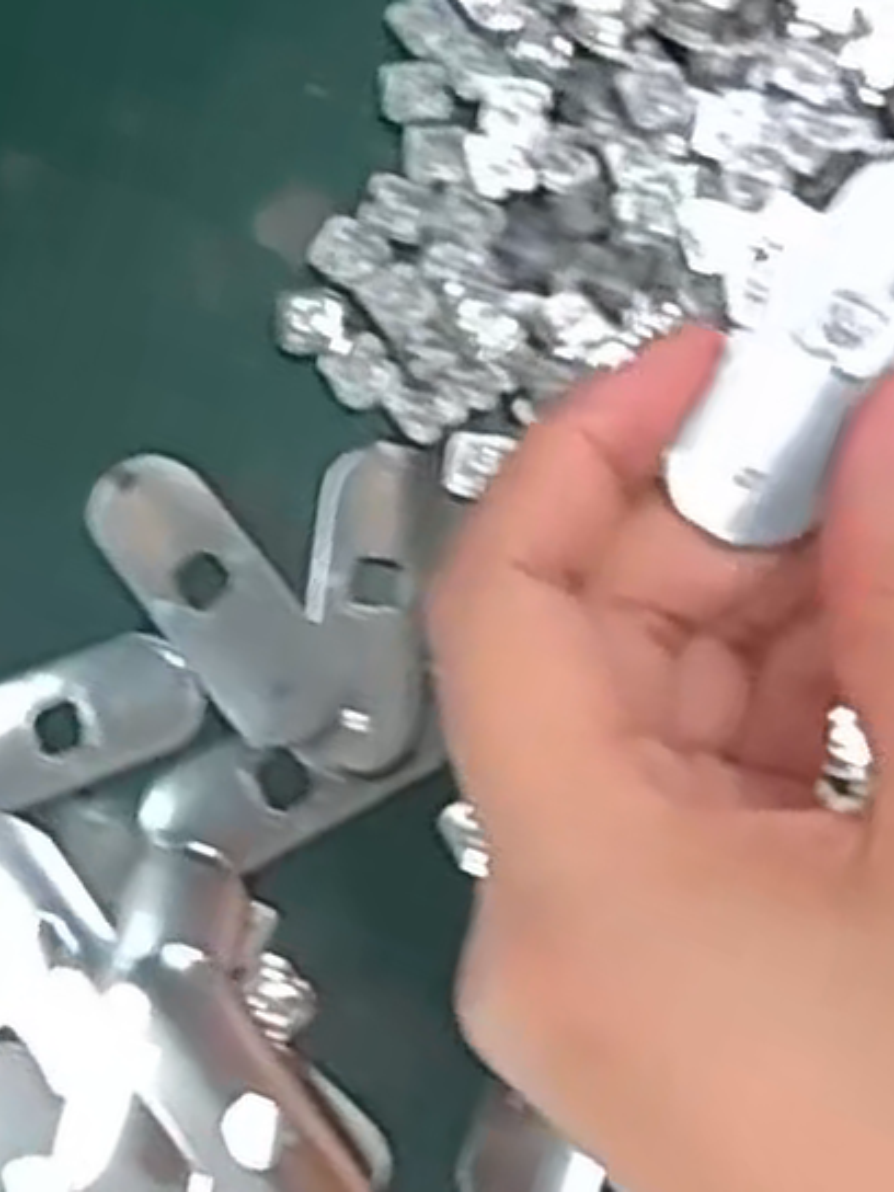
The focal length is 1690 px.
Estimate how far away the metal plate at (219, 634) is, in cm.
25.8
